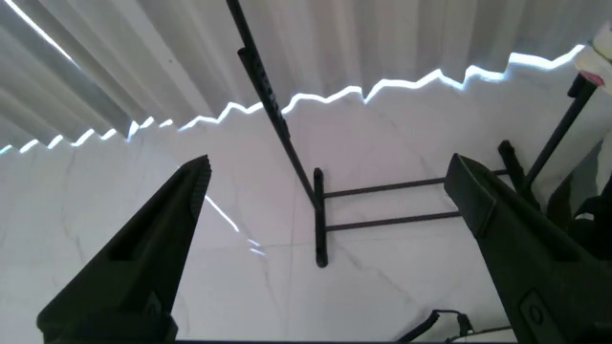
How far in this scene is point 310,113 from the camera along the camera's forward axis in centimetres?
146.6

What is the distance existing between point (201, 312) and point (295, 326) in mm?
350

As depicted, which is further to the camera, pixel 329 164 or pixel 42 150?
pixel 42 150

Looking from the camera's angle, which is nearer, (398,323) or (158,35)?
(398,323)

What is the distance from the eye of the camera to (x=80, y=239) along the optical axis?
54.47 inches

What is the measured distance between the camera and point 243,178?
1.360 m

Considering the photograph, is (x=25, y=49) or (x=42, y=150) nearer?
(x=25, y=49)

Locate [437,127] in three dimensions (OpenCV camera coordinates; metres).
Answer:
(0.552, -0.191, 1.272)

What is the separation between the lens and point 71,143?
1.728 meters

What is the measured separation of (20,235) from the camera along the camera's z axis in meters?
1.480

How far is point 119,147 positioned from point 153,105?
31.5 cm

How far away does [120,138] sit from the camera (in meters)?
1.669

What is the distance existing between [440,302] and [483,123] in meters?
0.726

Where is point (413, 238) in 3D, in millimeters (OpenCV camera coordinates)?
(378, 222, 1060)

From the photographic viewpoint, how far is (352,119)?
4.569 feet

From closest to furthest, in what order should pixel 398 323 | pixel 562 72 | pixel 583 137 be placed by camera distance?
pixel 398 323
pixel 583 137
pixel 562 72

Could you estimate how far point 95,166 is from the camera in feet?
5.250

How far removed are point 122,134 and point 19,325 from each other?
0.937 meters

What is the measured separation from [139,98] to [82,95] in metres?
0.271

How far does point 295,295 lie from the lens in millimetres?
1050

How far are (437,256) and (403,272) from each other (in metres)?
0.125

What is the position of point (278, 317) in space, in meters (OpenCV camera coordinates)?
(-0.081, 0.478, 1.025)

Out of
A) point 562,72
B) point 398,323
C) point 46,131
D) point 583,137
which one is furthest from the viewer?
point 46,131
